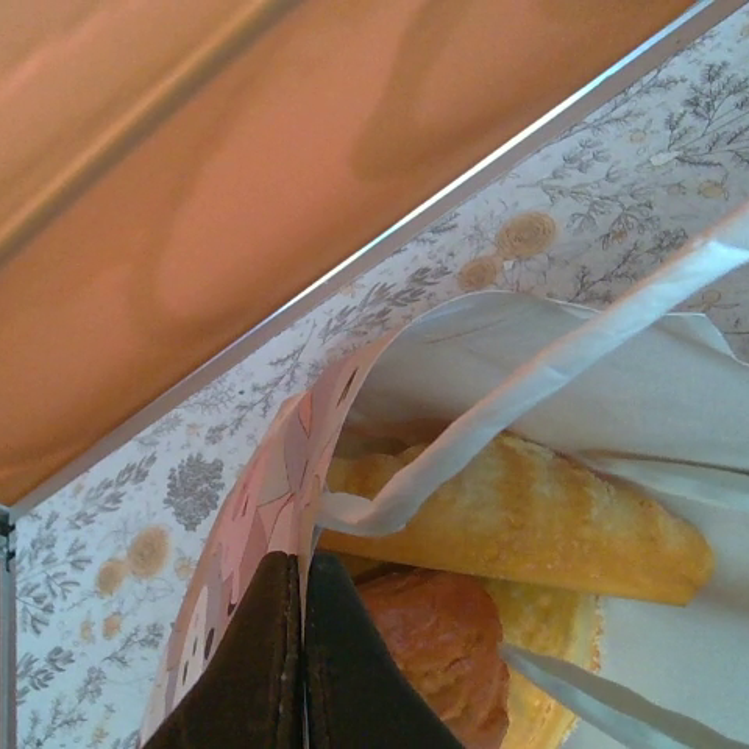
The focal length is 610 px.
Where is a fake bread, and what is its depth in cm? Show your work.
Position in the image: (525, 515)
Edge pixels: (513, 579), (533, 443)
Span in pixels = √((533 − 513)² + (579 − 443)²) = 137 px
Real span ≈ 4.2 cm
Distance = focal length × real span ÷ span in pixels = 610 × 4.2 ÷ 137 = 18.7 cm
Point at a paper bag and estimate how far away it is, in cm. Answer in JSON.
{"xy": [624, 422], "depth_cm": 19.4}
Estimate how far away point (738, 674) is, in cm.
21.2
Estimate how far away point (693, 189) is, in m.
0.362
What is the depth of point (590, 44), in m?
0.447
